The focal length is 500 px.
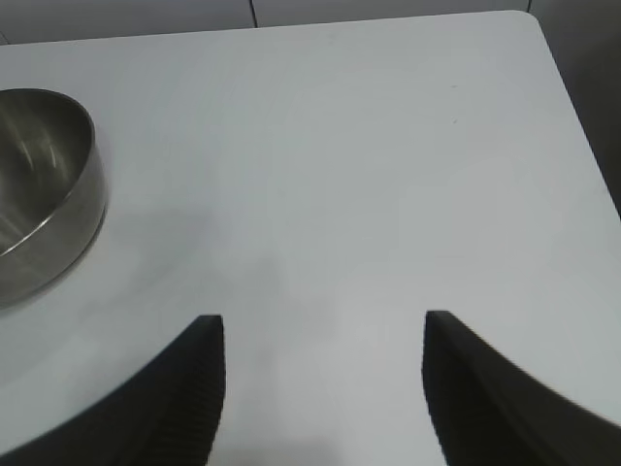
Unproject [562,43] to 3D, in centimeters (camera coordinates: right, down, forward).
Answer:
(30.6, -22.0, 61.8)

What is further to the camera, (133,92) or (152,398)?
(133,92)

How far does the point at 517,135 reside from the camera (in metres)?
0.463

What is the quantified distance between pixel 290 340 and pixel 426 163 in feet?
0.675

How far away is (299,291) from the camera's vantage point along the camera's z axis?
364 millimetres

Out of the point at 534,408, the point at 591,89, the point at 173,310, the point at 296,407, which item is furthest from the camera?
the point at 591,89

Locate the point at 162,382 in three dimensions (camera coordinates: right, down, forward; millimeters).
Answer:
(-26, 28, 87)

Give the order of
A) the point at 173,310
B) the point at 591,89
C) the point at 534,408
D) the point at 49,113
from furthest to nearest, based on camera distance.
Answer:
1. the point at 591,89
2. the point at 49,113
3. the point at 173,310
4. the point at 534,408

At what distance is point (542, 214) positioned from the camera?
0.401m

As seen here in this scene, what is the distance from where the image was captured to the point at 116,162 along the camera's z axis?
18.29 inches

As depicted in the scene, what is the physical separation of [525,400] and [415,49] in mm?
540

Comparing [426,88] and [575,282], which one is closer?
[575,282]

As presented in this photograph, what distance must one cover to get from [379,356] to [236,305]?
10.8cm

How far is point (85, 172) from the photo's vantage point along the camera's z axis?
0.354m

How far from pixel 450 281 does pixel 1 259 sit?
29.9cm

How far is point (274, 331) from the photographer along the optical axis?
1.129 ft

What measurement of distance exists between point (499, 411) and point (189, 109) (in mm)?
485

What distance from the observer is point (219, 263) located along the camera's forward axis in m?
0.384

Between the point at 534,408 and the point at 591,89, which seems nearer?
the point at 534,408

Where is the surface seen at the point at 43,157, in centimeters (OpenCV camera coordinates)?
(-23.7, -5.7, 44.1)

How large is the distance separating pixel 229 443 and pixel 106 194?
232 millimetres

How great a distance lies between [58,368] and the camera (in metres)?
0.335

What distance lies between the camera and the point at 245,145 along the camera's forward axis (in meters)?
0.473
